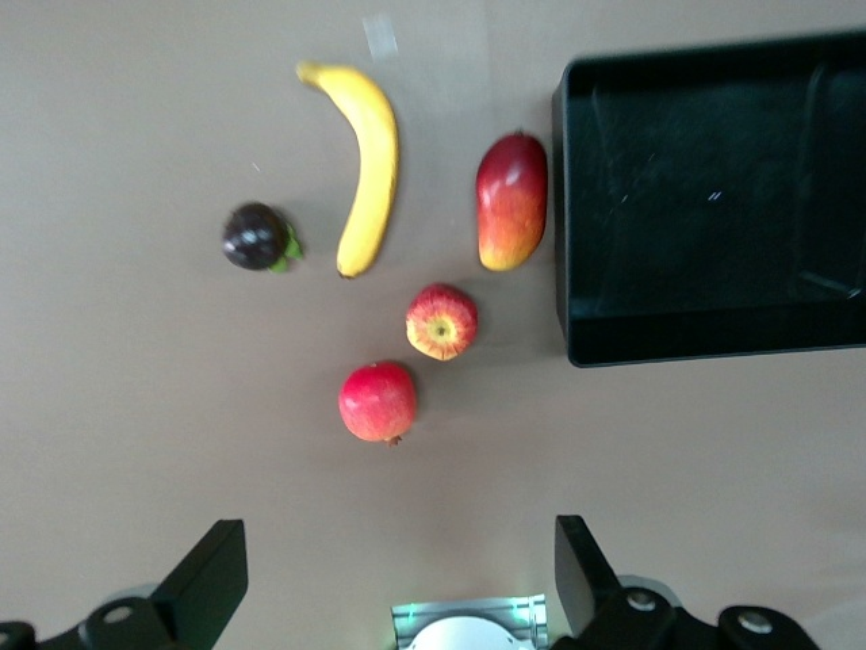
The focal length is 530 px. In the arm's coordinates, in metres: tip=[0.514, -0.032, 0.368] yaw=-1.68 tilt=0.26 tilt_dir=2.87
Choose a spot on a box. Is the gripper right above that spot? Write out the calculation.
Box: pixel (582, 347)
Where the gripper would land: (442, 262)
Error right in the picture ≈ 0.128 m
Error up in the picture ≈ -0.065 m
Picture right, in the arm's axes = (cos(yaw), sin(yaw)) = (cos(-1.68), sin(-1.68)) = (-0.109, -0.994)
Picture up, in the arm's axes = (-sin(yaw), cos(yaw)) = (0.994, -0.109)
Move = error right * picture right + error up * picture up = 0.128 * (-0.109, -0.994) + (-0.065) * (0.994, -0.109) = (-0.079, -0.120) m
New position = tip + move = (0.514, -0.032) + (-0.079, -0.120) = (0.435, -0.152) m
Length of the move = sqrt((-0.079)^2 + (-0.120)^2) = 0.144 m
Lined up (within 0.02 m)? 0.144 >= 0.02, so no
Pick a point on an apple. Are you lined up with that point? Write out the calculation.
Apple: pixel (441, 321)
Where the gripper would land: (442, 262)
Error right in the picture ≈ 0.001 m
Error up in the picture ≈ -0.042 m
Picture right, in the arm's axes = (cos(yaw), sin(yaw)) = (cos(-1.68), sin(-1.68)) = (-0.109, -0.994)
Picture up, in the arm's axes = (-sin(yaw), cos(yaw)) = (0.994, -0.109)
Move = error right * picture right + error up * picture up = 0.001 * (-0.109, -0.994) + (-0.042) * (0.994, -0.109) = (-0.042, 0.004) m
New position = tip + move = (0.514, -0.032) + (-0.042, 0.004) = (0.472, -0.028) m
Length of the move = sqrt((-0.042)^2 + 0.004^2) = 0.042 m
Lined up (within 0.02 m)? 0.042 >= 0.02, so no
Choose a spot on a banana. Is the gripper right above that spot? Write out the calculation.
Banana: pixel (364, 161)
Where the gripper would land: (442, 262)
Error right in the picture ≈ -0.066 m
Error up in the picture ≈ 0.097 m
Picture right, in the arm's axes = (cos(yaw), sin(yaw)) = (cos(-1.68), sin(-1.68)) = (-0.109, -0.994)
Picture up, in the arm's axes = (-sin(yaw), cos(yaw)) = (0.994, -0.109)
Move = error right * picture right + error up * picture up = -0.066 * (-0.109, -0.994) + 0.097 * (0.994, -0.109) = (0.104, 0.055) m
New position = tip + move = (0.514, -0.032) + (0.104, 0.055) = (0.618, 0.023) m
Length of the move = sqrt(0.104^2 + 0.055^2) = 0.118 m
Lined up (within 0.02 m)? 0.118 >= 0.02, so no
